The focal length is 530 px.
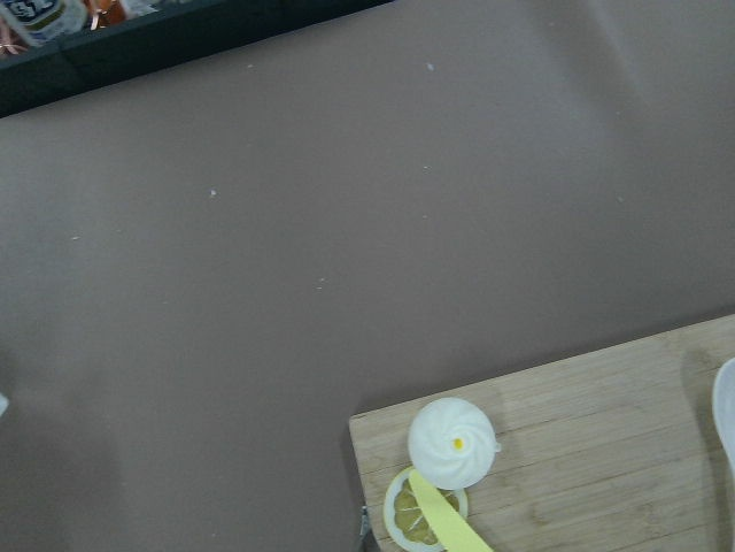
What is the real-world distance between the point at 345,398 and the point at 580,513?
0.186 meters

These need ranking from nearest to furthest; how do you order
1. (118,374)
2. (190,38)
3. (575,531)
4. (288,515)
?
(575,531) → (288,515) → (118,374) → (190,38)

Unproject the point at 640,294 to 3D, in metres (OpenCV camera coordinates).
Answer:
(0.213, 0.012, 0.419)

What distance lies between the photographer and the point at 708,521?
1.212ft

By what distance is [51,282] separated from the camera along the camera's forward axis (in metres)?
0.447

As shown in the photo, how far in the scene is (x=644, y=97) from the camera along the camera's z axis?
17.93 inches

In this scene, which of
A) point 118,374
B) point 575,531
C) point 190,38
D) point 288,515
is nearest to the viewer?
point 575,531

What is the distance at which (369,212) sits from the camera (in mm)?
446

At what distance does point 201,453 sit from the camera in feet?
1.343

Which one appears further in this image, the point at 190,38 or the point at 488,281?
the point at 190,38

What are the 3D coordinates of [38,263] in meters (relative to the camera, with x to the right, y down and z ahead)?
(-0.279, -0.013, 0.451)

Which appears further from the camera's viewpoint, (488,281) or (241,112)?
(241,112)

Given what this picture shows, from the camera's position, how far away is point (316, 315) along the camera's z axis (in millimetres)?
429

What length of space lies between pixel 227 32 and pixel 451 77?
0.662 ft

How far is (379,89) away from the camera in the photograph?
1.545 feet

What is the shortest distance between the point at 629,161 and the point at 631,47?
0.108m

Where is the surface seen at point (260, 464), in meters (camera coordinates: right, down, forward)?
(-0.082, 0.140, 0.405)

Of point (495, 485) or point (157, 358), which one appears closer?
point (495, 485)

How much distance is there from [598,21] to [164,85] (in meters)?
0.393

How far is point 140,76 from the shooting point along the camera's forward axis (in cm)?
48.7

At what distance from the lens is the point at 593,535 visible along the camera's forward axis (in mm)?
369

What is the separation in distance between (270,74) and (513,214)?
24.9 cm

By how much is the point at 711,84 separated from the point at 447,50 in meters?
0.227
